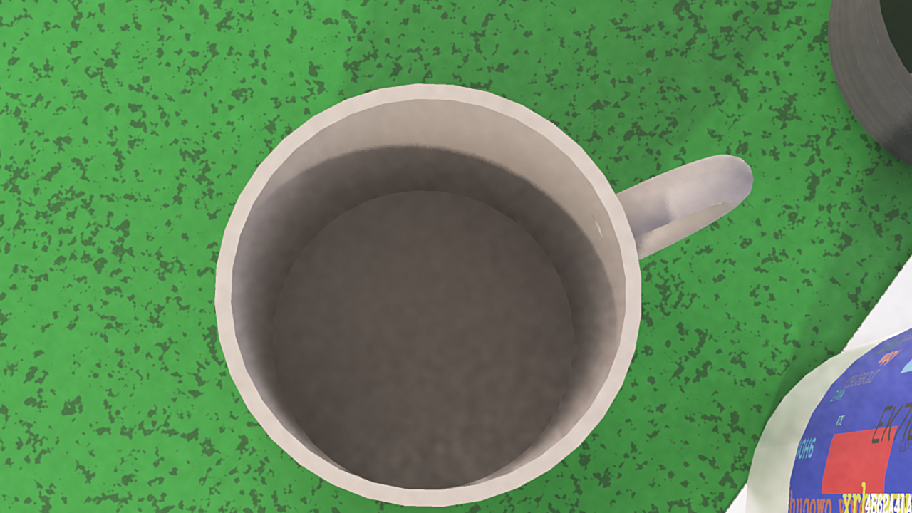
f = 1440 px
measured distance the spot at column 229, row 254 to the mug at pixel column 442, row 290 ... 9.5 cm.
lens-to-mug at pixel column 442, row 290 distance ... 35.5 cm.
the spot at column 229, row 254 depth from viewpoint ... 26.9 cm.
depth of the spot at column 273, row 142 ... 36.4 cm.
the spot at column 869, row 26 camera depth ... 34.0 cm.
spatial distance the spot at column 863, row 308 to the spot at column 402, row 344 ... 11.6 cm.
the spot at column 535, row 99 observed depth ... 36.8 cm.
the spot at column 289, row 37 observed depth ... 36.8 cm.
